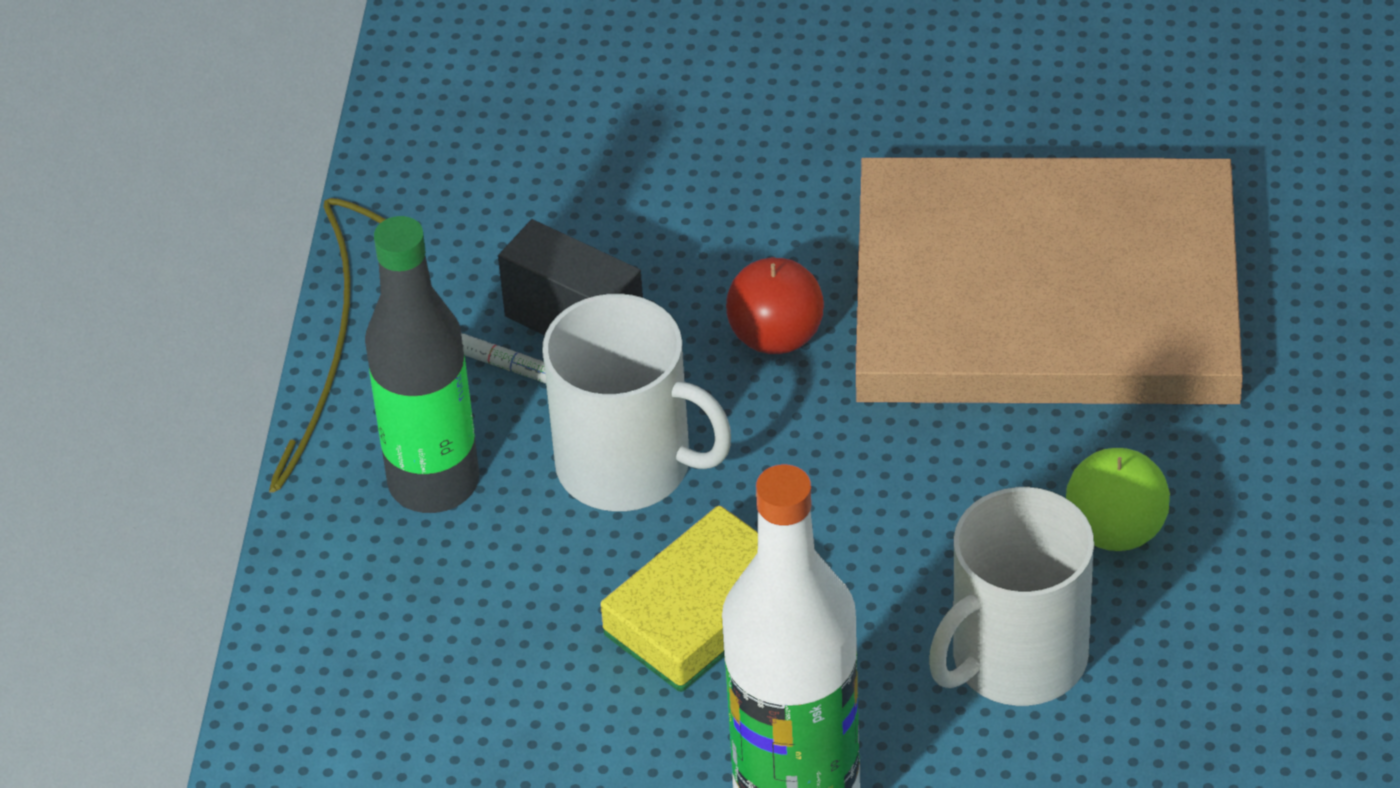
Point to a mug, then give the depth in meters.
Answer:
[1005, 622], 2.516 meters

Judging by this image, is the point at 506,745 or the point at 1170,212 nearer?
the point at 506,745

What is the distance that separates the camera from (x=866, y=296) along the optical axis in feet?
9.060

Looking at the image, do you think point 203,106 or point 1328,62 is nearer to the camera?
point 1328,62

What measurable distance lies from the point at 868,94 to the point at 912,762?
57.2 cm

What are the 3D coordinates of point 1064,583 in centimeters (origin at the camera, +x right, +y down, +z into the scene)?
(21.7, 11.3, 249.8)

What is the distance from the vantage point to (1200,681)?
8.470ft

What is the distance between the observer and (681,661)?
2570mm

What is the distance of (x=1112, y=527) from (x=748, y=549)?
227 mm

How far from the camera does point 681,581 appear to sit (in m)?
2.608

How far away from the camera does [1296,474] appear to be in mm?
2686

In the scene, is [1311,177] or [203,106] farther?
[203,106]

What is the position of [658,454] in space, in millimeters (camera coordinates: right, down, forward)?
(-26, 38, 2660)

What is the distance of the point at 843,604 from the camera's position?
7.805 feet

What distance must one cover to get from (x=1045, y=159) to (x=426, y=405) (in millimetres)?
489

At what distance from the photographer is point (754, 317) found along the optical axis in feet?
8.964

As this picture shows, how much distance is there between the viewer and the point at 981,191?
9.249 ft

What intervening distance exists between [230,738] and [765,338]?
442mm
